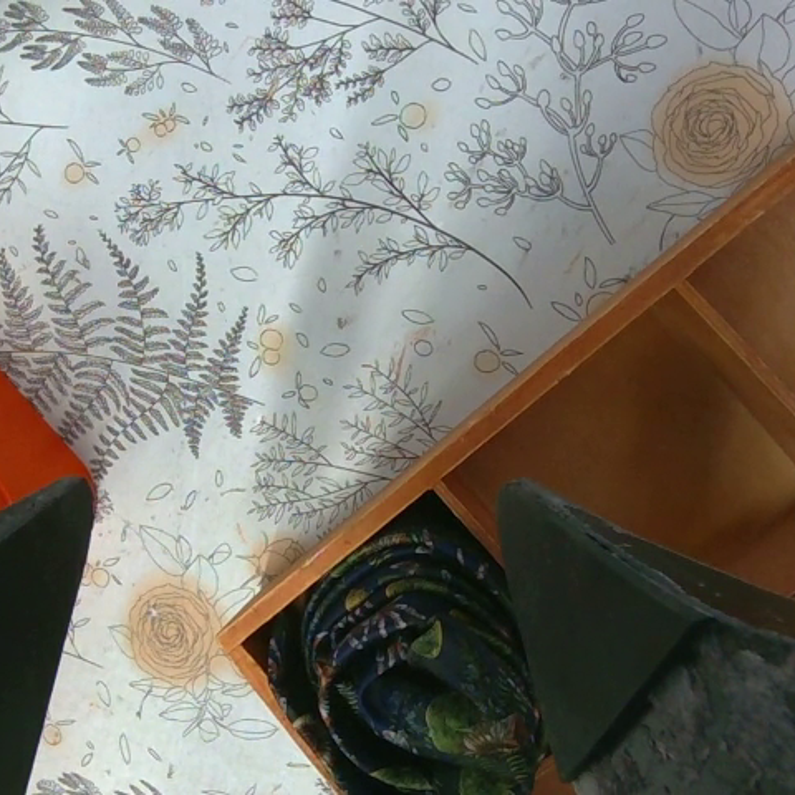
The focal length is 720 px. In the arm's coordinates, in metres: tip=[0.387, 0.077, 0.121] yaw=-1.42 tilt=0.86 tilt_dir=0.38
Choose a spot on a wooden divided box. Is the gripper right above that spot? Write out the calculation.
Wooden divided box: at (648, 448)
Spot straight below the gripper: (380, 441)
Gap right in the image ≈ 0.090 m
Gap up in the image ≈ 0.000 m
Image right, in the arm's axes = (cos(yaw), sin(yaw)) = (cos(-1.42), sin(-1.42)) = (0.150, -0.989)
Image up, in the arm's axes = (-sin(yaw), cos(yaw)) = (0.989, 0.150)
Move = gap right × image right + gap up × image up = 0.090 × (0.150, -0.989) + 0.000 × (0.989, 0.150) = (0.013, -0.089) m
Goal = tip + move = (0.387, 0.077) + (0.013, -0.089) = (0.400, -0.012) m
Distance to move = √(0.013² + (-0.089)²) = 0.090 m
Lined up (within 0.02 m)? 0.090 ≥ 0.02, so no
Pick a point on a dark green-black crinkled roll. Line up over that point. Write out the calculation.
Dark green-black crinkled roll: at (399, 646)
Spot straight below the gripper: (380, 441)
Gap right in the image ≈ 0.014 m
Gap up in the image ≈ -0.054 m
Image right, in the arm's axes = (cos(yaw), sin(yaw)) = (cos(-1.42), sin(-1.42)) = (0.150, -0.989)
Image up, in the arm's axes = (-sin(yaw), cos(yaw)) = (0.989, 0.150)
Move = gap right × image right + gap up × image up = 0.014 × (0.150, -0.989) + (-0.054) × (0.989, 0.150) = (-0.051, -0.022) m
Goal = tip + move = (0.387, 0.077) + (-0.051, -0.022) = (0.336, 0.055) m
Distance to move = √((-0.051)² + (-0.022)²) = 0.056 m
Lined up before the move (within 0.02 m)? 0.056 ≥ 0.02, so no
